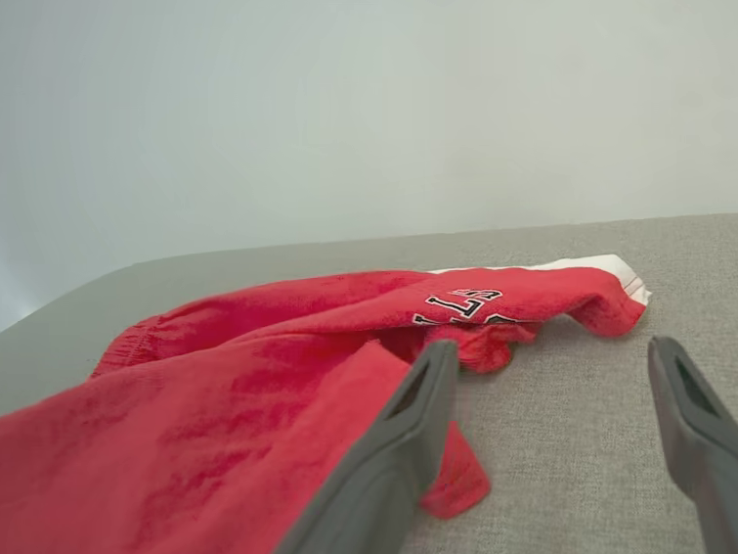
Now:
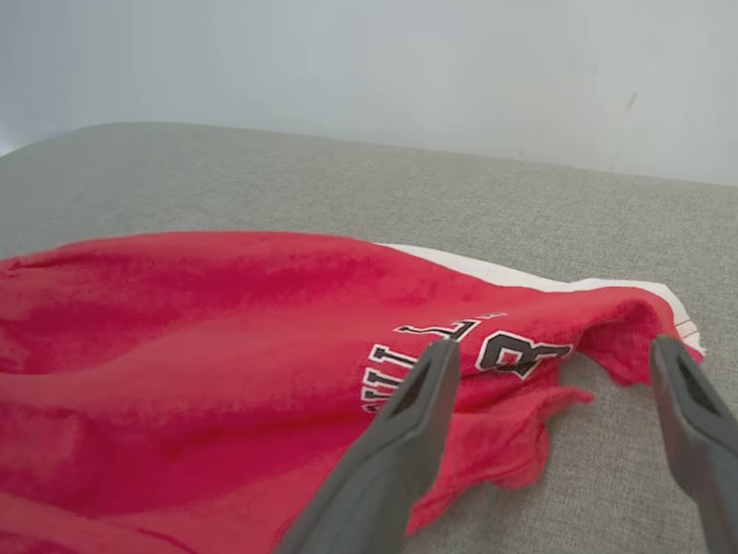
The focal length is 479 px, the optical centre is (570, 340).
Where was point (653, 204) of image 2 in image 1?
[597, 235]
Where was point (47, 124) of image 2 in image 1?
[78, 278]
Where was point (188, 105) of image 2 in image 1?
[209, 241]
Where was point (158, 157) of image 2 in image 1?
[207, 269]
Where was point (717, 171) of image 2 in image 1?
[653, 216]
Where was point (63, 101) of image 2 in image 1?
[95, 255]
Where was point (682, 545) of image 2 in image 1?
[635, 405]
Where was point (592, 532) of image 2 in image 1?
[575, 410]
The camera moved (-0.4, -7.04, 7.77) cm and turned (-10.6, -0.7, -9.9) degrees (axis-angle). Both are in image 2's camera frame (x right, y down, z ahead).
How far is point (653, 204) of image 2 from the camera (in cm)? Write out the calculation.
Match in image 1: (597, 235)
Lens distortion: small
With the camera's turn undone = (597, 235) rotated by (10.6, 0.7, 9.9) degrees = (631, 145)
Shift in y = 145 − 204 = -59 px
Pixels from centre = 145 − 340 = -195 px
Depth = (focal length × move down − pixels from centre × move ahead) / shift = (479 × (-7.04) − (-195) × 7.77) / (-59) = (-3372.16 − (-1515.15)) / (-59) = -1857.01 / (-59) = 31.5 cm
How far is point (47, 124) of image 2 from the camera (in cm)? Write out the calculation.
Match in image 1: (78, 278)
Lens distortion: too large to triangulate
Depth by eye ≈ 70.3 cm
